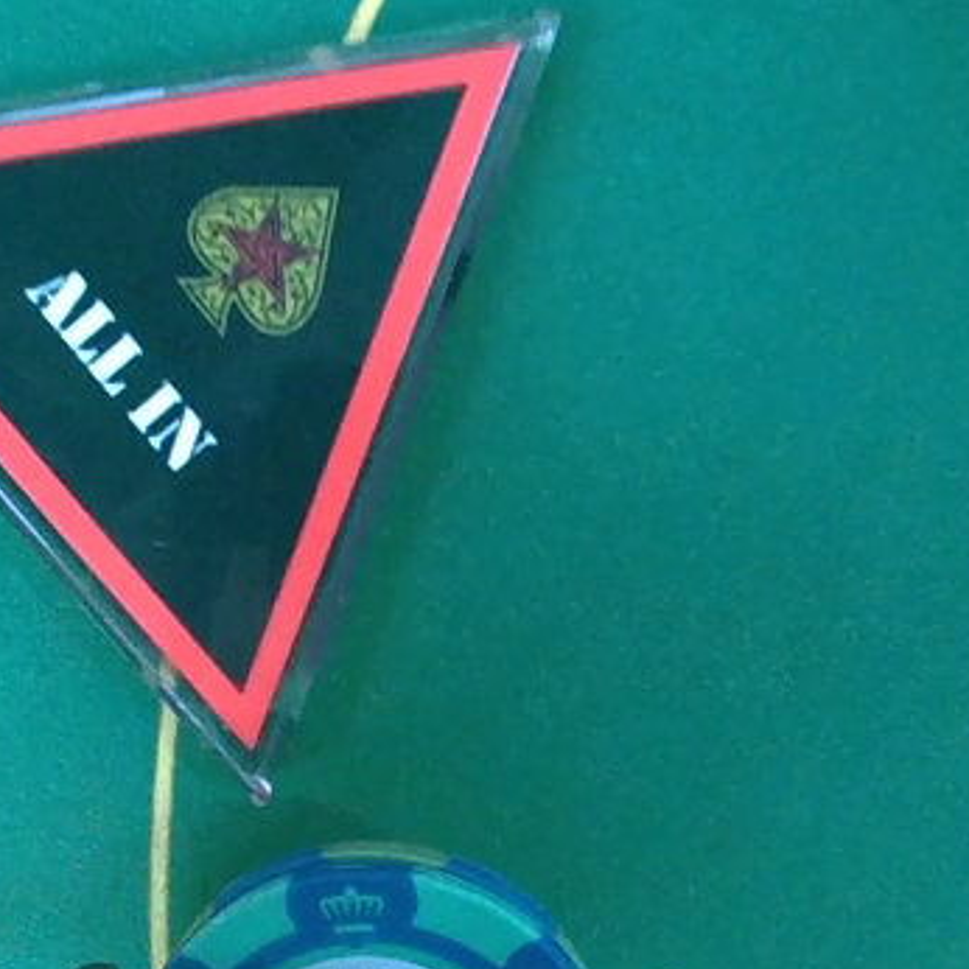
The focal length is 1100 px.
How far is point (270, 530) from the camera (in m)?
0.091
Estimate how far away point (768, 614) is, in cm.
10.4
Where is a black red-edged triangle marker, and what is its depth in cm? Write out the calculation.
Location: (158, 298)
Endpoints: (135, 92), (247, 752)
Apparent size = √((247 - 135)² + (752 - 92)²) = 669 px
True size ≈ 5.4 cm
Distance = focal length · true size / apparent size = 1100 · 5.4 / 669 = 8.9 cm
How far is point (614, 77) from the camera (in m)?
0.096
